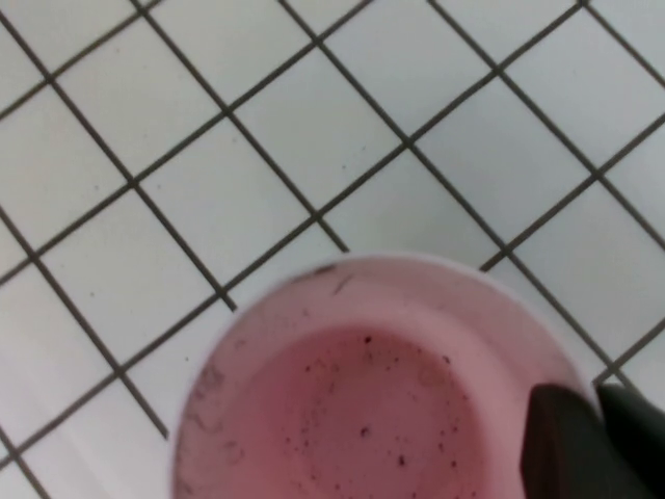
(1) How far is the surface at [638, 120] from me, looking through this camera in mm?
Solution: 215
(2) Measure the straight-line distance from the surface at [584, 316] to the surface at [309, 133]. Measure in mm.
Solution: 108
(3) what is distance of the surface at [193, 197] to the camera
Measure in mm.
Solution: 209
